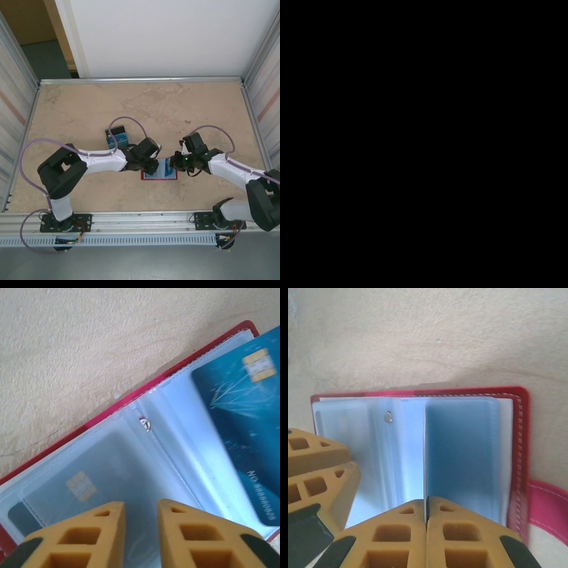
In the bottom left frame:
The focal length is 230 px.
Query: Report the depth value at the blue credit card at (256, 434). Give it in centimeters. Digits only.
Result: 9.6
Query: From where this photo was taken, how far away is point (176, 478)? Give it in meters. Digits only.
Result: 0.104
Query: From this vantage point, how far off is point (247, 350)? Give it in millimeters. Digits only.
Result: 86
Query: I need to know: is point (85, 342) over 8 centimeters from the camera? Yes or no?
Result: yes
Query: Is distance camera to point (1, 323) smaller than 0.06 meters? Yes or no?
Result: no
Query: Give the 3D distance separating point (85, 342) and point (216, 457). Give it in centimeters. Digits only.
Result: 8.2
